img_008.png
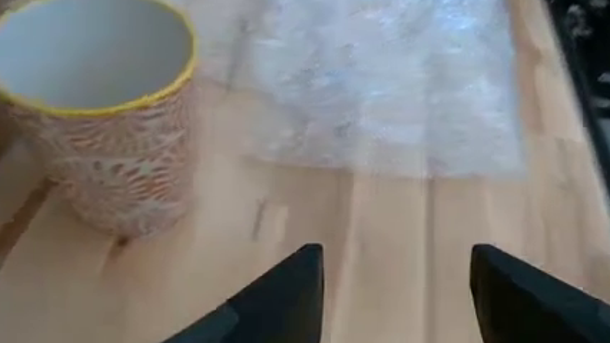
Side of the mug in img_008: left.
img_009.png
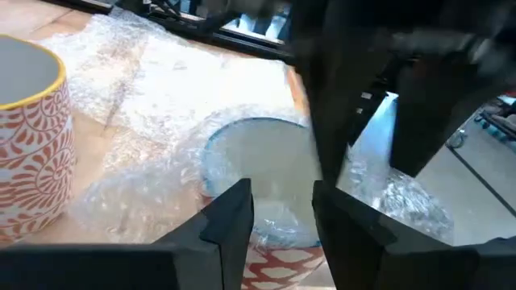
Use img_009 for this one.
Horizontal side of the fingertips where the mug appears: left
